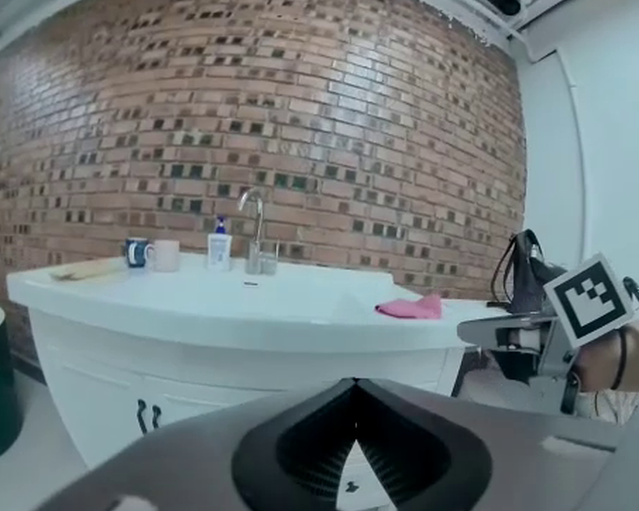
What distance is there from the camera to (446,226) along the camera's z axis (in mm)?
861

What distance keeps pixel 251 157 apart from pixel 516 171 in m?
1.41

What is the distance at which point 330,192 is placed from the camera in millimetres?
793

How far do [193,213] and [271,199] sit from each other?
28.9cm

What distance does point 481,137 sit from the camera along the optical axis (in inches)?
33.82

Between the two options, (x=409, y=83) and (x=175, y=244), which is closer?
(x=175, y=244)

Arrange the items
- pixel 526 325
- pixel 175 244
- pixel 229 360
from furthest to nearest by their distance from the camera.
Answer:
1. pixel 175 244
2. pixel 229 360
3. pixel 526 325

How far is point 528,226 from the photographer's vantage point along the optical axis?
89.4cm

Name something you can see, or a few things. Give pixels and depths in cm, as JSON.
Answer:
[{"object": "cabinet", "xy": [185, 390], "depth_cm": 30.9}]

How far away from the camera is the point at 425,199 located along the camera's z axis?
84.0cm

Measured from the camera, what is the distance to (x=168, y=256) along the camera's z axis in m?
0.65

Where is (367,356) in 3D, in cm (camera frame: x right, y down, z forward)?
(7.8, 17.2, 33.0)

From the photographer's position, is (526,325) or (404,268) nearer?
(526,325)

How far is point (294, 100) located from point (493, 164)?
1.03 meters

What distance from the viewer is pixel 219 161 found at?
0.74 meters

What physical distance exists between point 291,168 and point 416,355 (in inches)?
28.40

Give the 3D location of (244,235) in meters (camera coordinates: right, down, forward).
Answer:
(-0.270, -0.075, 0.768)

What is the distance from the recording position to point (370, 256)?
827mm
